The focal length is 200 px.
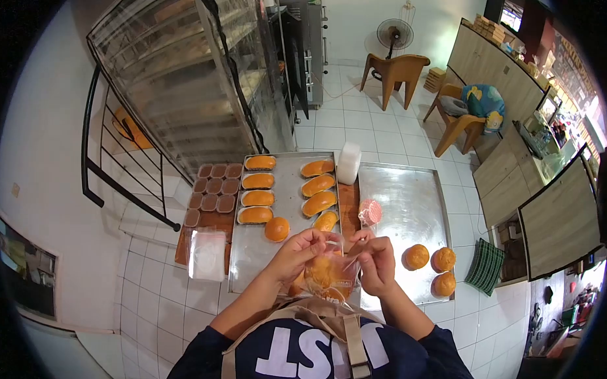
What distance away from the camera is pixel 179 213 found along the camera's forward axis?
127.8 centimetres

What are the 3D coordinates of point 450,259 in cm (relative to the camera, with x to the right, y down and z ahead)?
(54.9, 25.5, 56.9)

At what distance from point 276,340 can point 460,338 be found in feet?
5.397

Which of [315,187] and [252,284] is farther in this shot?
[315,187]

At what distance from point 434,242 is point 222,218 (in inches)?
33.91

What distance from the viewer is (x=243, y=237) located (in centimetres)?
72.9

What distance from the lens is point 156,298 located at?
3.916 feet

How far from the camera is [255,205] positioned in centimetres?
77.7

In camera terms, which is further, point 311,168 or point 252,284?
point 311,168

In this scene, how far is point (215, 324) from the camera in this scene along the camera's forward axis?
12.13 inches

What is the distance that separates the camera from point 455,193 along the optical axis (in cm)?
152.6

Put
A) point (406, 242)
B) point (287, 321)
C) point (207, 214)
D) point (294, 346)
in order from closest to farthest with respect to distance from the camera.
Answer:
1. point (294, 346)
2. point (287, 321)
3. point (406, 242)
4. point (207, 214)

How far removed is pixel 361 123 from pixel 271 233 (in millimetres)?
1655

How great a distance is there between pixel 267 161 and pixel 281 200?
7.85 inches

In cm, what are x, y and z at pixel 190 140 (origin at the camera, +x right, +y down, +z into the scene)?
(-58.8, -25.9, 91.4)

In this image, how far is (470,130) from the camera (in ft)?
5.102

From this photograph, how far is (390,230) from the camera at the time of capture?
71.6cm

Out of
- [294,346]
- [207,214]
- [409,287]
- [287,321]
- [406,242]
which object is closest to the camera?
[294,346]

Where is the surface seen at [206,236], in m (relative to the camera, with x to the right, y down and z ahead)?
(-0.396, 0.188, 0.735)

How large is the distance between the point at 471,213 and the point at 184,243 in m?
2.166

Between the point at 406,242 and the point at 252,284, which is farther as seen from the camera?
the point at 406,242

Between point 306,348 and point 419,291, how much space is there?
38.09 inches

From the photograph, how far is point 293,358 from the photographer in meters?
0.190
